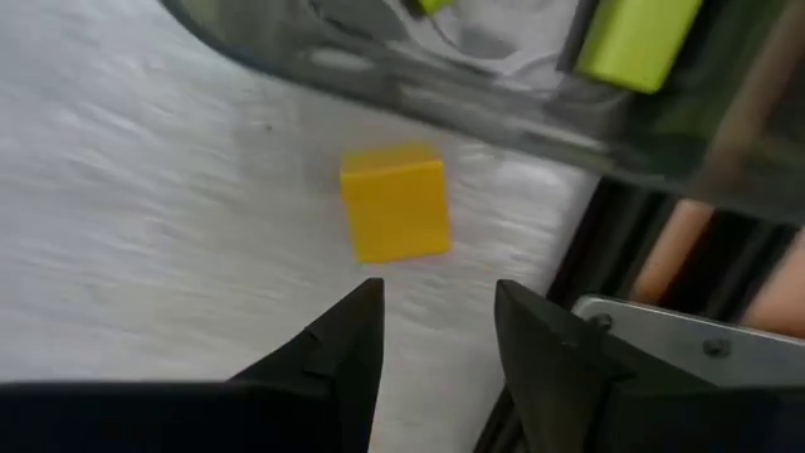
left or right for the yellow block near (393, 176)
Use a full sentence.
In the photo, the yellow block near (393, 176) is found to the left of the gripper.
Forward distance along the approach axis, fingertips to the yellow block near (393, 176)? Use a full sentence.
Only counting the approach direction, the yellow block near (393, 176) is forward of the fingertip plane by 2.2 centimetres.
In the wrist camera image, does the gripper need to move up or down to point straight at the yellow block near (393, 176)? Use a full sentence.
In the camera picture, the jaws need to travel toward the yellow block near (393, 176) by going up.
